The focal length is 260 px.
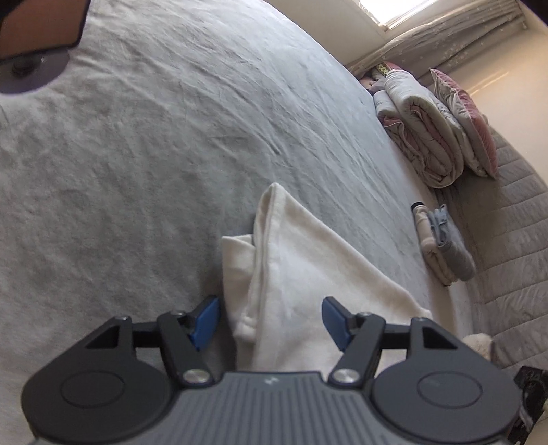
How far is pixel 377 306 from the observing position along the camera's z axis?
25.1cm

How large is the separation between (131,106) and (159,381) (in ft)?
0.657

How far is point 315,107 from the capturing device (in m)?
0.448

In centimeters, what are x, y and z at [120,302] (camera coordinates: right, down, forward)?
(-7.9, 3.2, 11.5)

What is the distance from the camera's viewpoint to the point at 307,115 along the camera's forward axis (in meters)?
0.397

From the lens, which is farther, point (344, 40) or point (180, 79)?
point (344, 40)

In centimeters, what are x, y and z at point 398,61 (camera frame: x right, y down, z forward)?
(117.6, -166.5, 171.0)

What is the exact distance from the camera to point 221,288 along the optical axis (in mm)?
159

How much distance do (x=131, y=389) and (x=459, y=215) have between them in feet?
4.443

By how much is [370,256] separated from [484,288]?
2.820ft

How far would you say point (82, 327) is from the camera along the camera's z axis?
0.095 metres

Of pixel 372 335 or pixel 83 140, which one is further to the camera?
pixel 83 140

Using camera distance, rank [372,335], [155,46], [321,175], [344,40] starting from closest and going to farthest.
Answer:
[372,335]
[155,46]
[321,175]
[344,40]

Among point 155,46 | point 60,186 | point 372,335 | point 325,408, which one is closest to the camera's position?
point 325,408

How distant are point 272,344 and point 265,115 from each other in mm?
272

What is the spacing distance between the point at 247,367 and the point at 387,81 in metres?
1.541

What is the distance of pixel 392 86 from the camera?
102.7 cm

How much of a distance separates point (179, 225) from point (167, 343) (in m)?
0.098

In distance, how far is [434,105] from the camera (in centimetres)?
84.6

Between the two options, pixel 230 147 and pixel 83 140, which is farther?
pixel 230 147

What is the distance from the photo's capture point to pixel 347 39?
69.19 inches

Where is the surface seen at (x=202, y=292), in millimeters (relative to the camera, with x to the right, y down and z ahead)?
(-42, 32, 151)

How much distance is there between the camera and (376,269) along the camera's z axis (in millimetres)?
254
